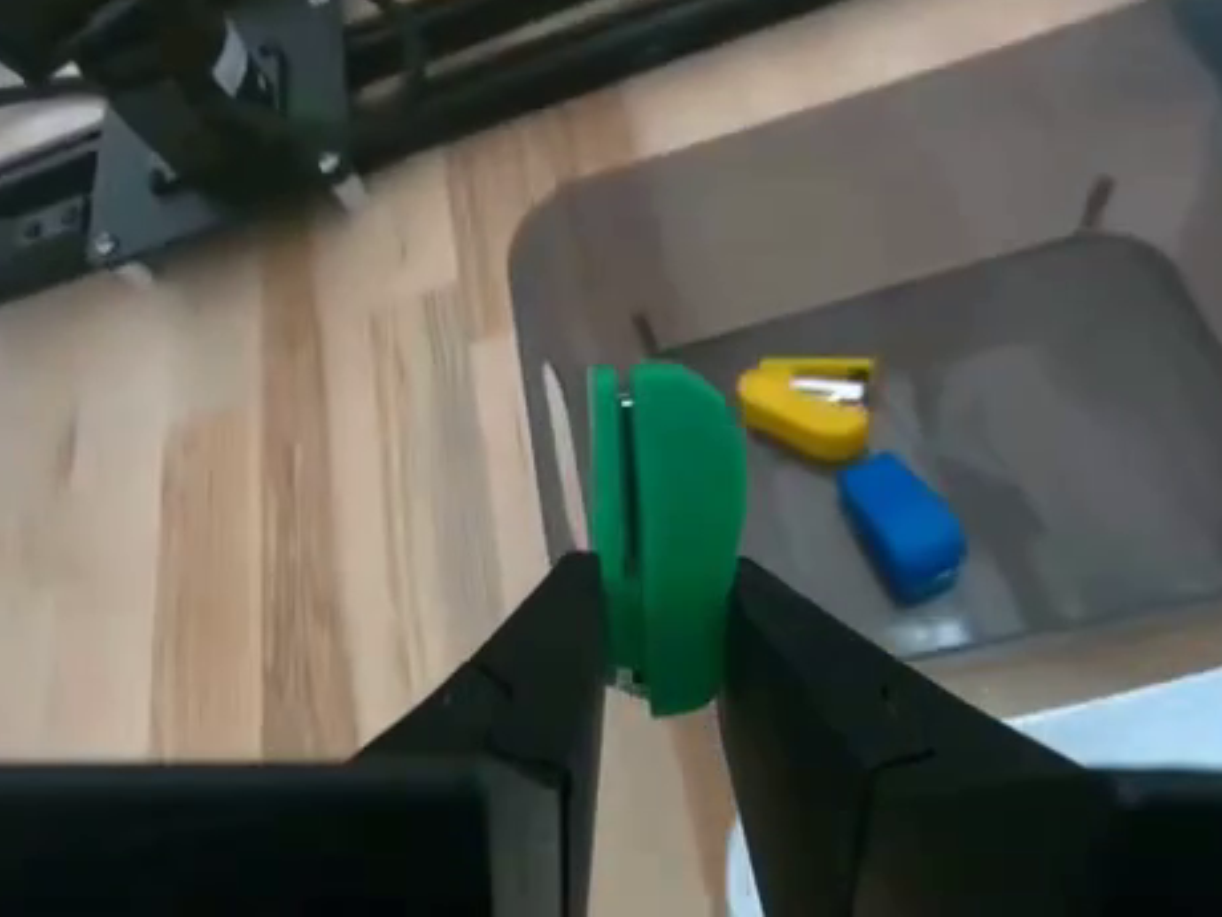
Would the yellow stapler at [806, 405] take up less of the picture if it were relocated to the small green stapler at [662, 524]'s position?
A) no
B) yes
A) no

When swapping the blue stapler at [899, 524] and the small green stapler at [662, 524], which object travels toward the left of the frame: the small green stapler at [662, 524] or the blue stapler at [899, 524]?
A) the small green stapler
B) the blue stapler
B) the blue stapler

To slide the yellow stapler at [806, 405] to the nearest side edge of the photo, which way should it move, right or left?
A) right
B) left
A) right

If you trim the photo inward from its right edge, which gets cut off first, the small green stapler at [662, 524] or the blue stapler at [899, 524]?
A) the small green stapler
B) the blue stapler
B) the blue stapler

Suppose someone insists the yellow stapler at [806, 405] is not closer to the camera than the small green stapler at [662, 524]. Are they wrong or right?
A) wrong
B) right
B) right

